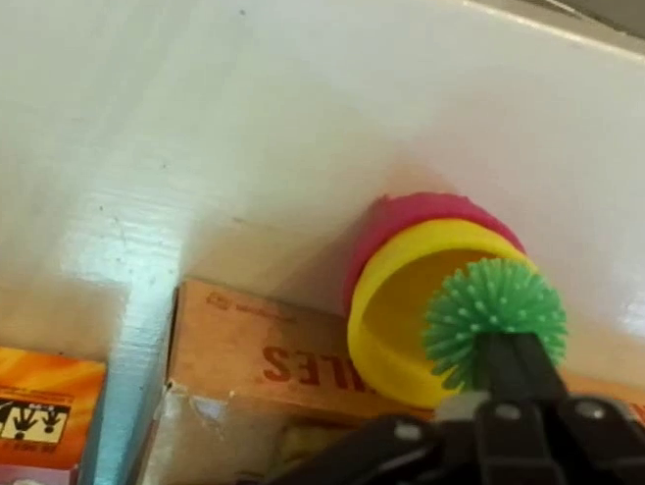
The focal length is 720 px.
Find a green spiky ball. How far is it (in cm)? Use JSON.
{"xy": [498, 297], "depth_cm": 17.2}
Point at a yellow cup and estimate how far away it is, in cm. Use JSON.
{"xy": [437, 245], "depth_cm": 19.4}
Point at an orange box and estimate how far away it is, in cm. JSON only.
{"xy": [1, 396], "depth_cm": 22.5}
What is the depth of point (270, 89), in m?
0.215
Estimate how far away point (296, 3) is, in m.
0.203
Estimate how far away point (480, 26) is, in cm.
21.5
